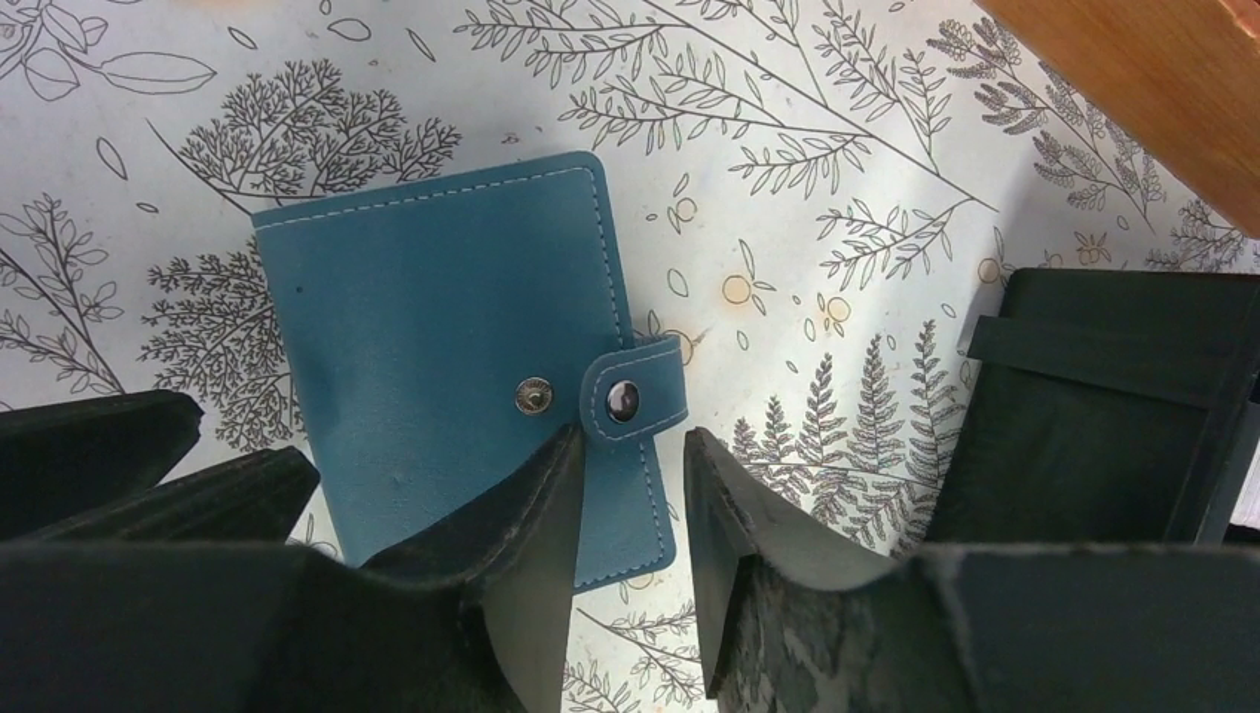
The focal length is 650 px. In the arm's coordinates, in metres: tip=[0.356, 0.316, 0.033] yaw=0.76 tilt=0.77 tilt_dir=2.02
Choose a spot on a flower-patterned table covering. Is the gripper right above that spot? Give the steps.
Flower-patterned table covering: pixel (859, 162)
Spot straight below the gripper: (630, 440)
Error right in the picture ≈ 0.075 m
Error up in the picture ≈ 0.070 m
Picture right, in the arm's axes = (cos(yaw), sin(yaw)) = (cos(0.76), sin(0.76)) = (0.725, 0.689)
Picture up, in the arm's axes = (-sin(yaw), cos(yaw)) = (-0.689, 0.725)
Move = error right × picture right + error up × picture up = 0.075 × (0.725, 0.689) + 0.070 × (-0.689, 0.725) = (0.006, 0.102) m
Target = tip + move = (0.356, 0.316) + (0.006, 0.102) = (0.362, 0.418) m
Length of the move = √(0.006² + 0.102²) = 0.102 m
Lined up (within 0.02 m)? 0.102 ≥ 0.02, so no
